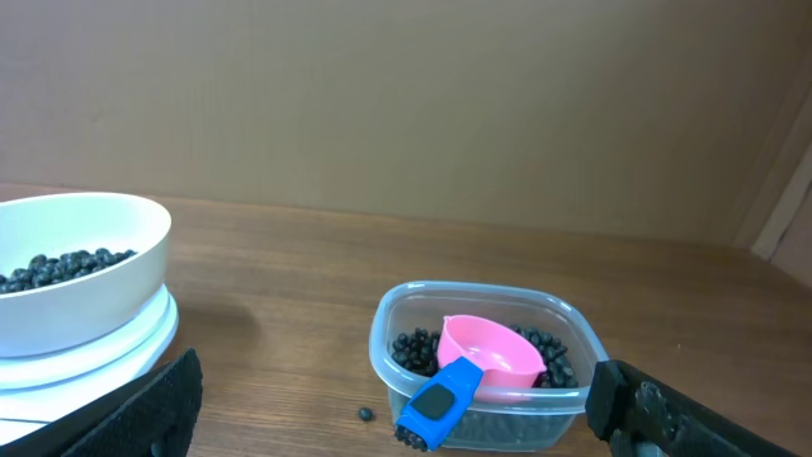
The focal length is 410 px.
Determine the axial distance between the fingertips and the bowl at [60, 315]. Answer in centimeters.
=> 14 cm or so.
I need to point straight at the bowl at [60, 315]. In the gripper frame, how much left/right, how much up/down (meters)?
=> To center the bowl at [60, 315] on the tool axis, the gripper moves 0.22 m left and 0.09 m down.
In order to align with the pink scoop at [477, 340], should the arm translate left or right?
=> Right, I think.
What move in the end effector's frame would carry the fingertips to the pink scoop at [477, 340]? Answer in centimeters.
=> Shift 6 cm right, 15 cm down and 19 cm forward.
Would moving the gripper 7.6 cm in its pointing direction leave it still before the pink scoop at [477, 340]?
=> Yes
